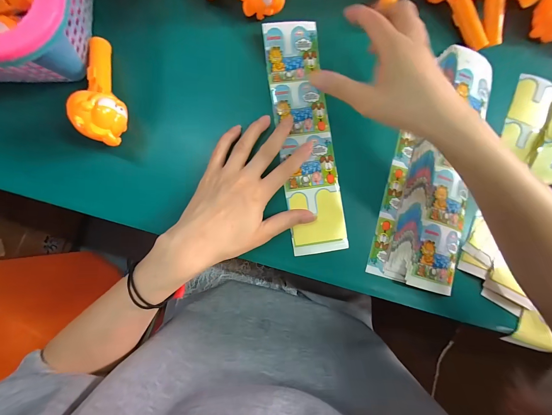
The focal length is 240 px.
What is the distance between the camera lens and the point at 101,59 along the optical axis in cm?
25.4

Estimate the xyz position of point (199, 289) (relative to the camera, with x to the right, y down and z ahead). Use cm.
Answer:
(-13.6, 14.4, 43.1)

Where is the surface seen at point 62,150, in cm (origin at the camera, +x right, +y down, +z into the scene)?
(-24.4, -6.5, 28.0)

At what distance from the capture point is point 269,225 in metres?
0.252

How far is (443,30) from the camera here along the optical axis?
300mm

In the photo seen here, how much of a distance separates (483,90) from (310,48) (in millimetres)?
214

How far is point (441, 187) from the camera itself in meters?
0.272

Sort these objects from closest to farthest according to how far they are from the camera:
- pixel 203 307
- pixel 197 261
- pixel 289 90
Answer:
pixel 197 261
pixel 289 90
pixel 203 307

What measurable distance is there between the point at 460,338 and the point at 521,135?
0.543m

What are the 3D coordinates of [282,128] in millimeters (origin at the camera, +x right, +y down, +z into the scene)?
(7, -87, 270)

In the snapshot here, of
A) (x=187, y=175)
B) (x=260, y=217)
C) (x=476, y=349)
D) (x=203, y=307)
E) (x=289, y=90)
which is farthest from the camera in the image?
(x=476, y=349)

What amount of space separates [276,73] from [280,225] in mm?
179

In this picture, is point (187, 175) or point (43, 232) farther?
point (43, 232)

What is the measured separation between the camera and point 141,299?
8.79 inches

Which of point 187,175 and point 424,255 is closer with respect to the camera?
point 424,255

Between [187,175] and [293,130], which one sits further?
[187,175]

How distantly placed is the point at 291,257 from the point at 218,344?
0.152m

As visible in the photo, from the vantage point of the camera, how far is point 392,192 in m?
0.286

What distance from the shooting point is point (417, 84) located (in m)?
0.195

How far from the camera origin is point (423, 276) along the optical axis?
10.45 inches

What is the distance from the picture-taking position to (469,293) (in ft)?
0.930

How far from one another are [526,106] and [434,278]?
25.6cm

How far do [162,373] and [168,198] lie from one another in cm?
18.7
